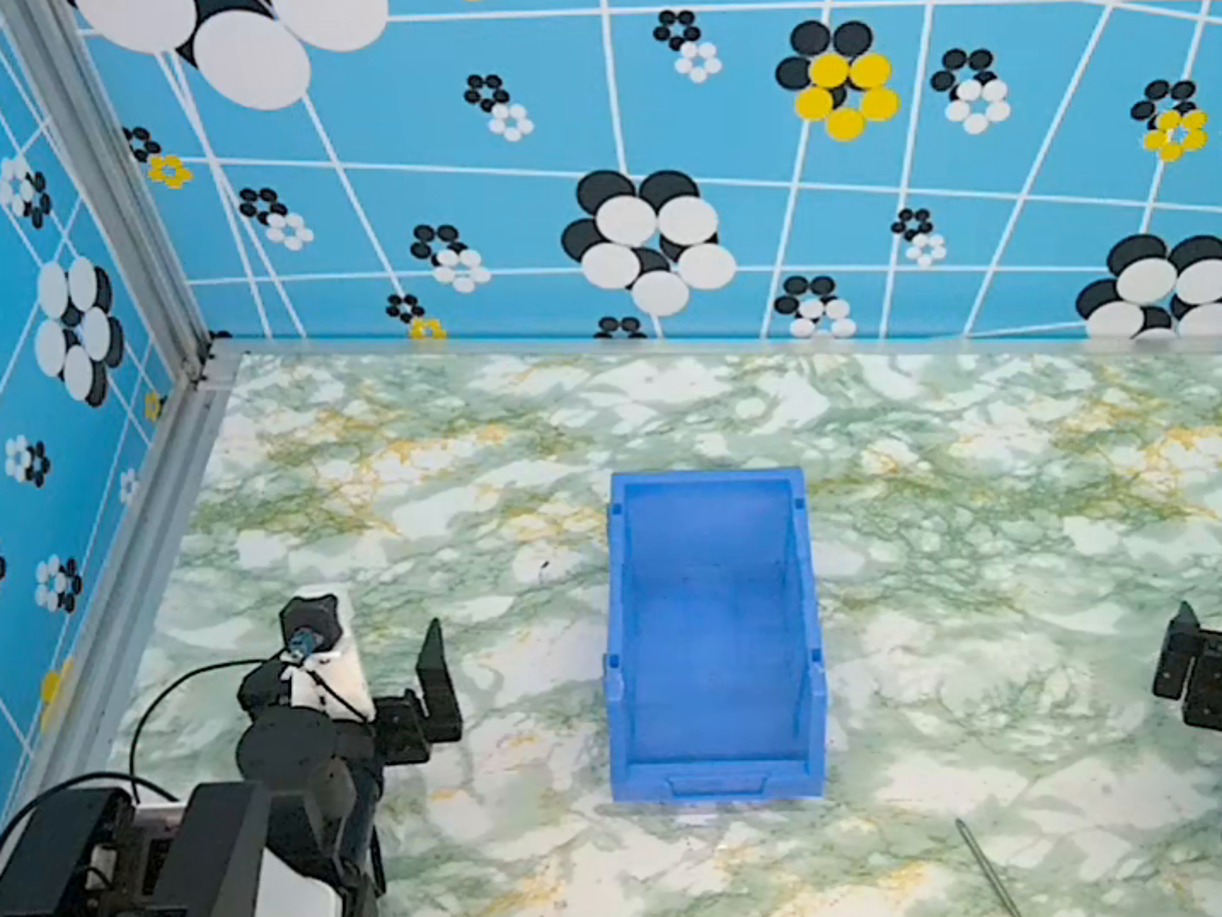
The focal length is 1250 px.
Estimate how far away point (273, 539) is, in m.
1.090
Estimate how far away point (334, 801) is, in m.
0.729
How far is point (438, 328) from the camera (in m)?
1.264
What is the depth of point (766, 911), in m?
0.883
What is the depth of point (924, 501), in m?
1.107
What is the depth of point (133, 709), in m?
0.991
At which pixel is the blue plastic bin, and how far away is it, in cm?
(711, 624), 102.7 cm
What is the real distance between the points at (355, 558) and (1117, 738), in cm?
64.1
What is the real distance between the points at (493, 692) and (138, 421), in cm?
47.2
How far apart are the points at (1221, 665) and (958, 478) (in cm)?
32.3
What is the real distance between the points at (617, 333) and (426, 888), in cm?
58.0
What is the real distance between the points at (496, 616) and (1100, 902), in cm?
51.2
